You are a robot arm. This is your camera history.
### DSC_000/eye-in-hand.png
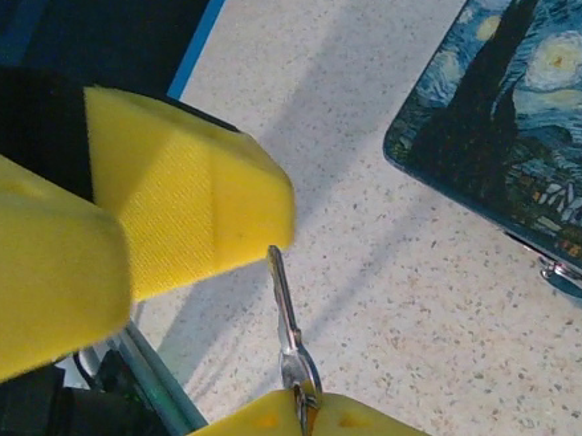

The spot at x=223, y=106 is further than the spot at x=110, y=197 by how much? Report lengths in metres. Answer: 0.426m
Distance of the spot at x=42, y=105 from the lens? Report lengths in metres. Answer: 0.134m
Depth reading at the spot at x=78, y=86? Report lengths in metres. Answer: 0.127m
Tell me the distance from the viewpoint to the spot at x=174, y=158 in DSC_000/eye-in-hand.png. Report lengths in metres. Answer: 0.117m
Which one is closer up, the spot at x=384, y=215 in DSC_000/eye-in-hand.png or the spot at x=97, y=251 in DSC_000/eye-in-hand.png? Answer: the spot at x=97, y=251 in DSC_000/eye-in-hand.png
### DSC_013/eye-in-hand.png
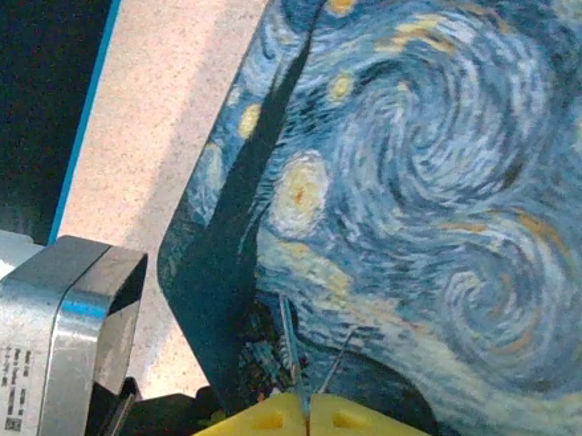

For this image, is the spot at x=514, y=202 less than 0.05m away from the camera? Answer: no
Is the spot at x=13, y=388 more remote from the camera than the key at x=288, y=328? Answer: no
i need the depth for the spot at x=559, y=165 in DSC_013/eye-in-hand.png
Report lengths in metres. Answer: 0.082m
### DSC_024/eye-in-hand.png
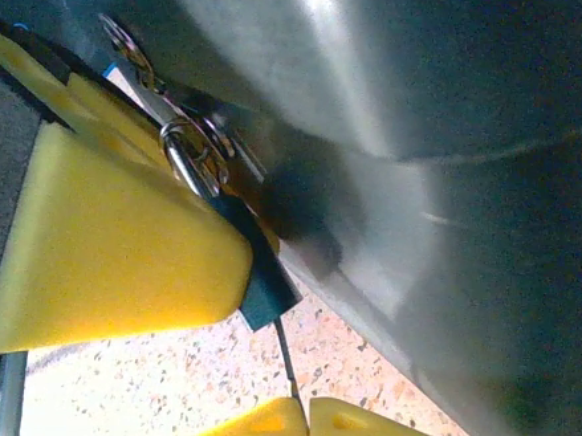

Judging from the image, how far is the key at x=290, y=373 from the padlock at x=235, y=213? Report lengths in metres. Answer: 0.085m
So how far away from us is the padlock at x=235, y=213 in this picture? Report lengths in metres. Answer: 0.097m
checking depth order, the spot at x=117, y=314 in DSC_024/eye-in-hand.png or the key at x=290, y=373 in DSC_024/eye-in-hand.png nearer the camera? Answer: the spot at x=117, y=314 in DSC_024/eye-in-hand.png
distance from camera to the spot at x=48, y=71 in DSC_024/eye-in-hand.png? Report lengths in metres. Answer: 0.111m
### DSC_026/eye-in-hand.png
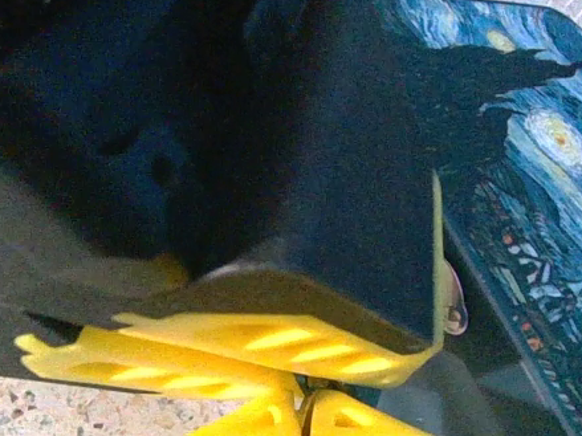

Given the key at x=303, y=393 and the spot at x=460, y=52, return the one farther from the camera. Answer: the spot at x=460, y=52
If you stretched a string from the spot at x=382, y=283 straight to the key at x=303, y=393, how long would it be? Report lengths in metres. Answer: 0.043m
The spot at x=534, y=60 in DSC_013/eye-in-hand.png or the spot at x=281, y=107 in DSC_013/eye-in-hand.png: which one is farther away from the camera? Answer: the spot at x=281, y=107 in DSC_013/eye-in-hand.png
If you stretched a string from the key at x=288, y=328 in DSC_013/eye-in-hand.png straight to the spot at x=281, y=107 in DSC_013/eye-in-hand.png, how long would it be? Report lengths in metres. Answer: 0.061m
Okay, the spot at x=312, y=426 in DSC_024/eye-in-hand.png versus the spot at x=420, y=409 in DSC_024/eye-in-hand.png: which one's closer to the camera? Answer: the spot at x=312, y=426 in DSC_024/eye-in-hand.png
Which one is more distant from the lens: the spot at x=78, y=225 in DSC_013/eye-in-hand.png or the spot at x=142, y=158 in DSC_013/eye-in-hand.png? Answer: the spot at x=78, y=225 in DSC_013/eye-in-hand.png
